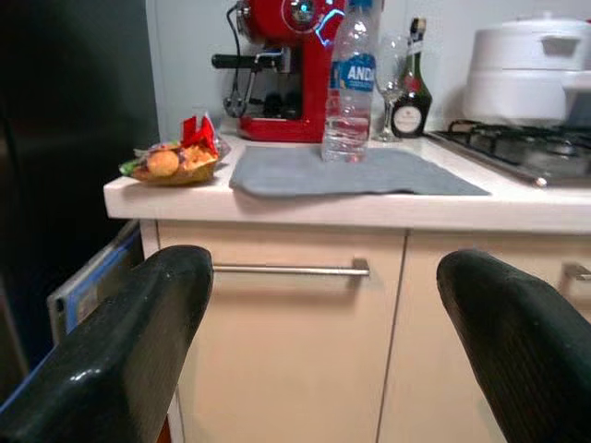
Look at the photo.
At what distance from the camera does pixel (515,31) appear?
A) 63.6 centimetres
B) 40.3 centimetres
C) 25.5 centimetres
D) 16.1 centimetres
A)
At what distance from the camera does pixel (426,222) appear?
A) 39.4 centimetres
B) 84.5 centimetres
A)
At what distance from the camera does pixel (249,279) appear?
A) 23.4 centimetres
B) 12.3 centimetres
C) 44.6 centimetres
C)
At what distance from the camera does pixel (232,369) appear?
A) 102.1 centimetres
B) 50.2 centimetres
B)
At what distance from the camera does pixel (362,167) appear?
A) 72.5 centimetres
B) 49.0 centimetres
B)
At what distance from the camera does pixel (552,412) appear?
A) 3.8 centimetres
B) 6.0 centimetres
B)
